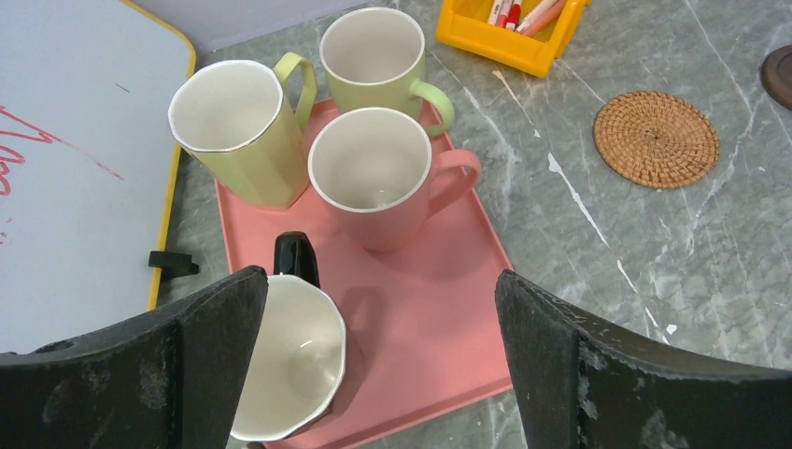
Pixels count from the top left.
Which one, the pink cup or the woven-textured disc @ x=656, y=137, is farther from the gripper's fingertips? The woven-textured disc.
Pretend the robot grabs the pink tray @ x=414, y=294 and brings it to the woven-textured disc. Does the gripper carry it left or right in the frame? Right.
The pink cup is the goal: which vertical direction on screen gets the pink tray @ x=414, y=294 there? Up.
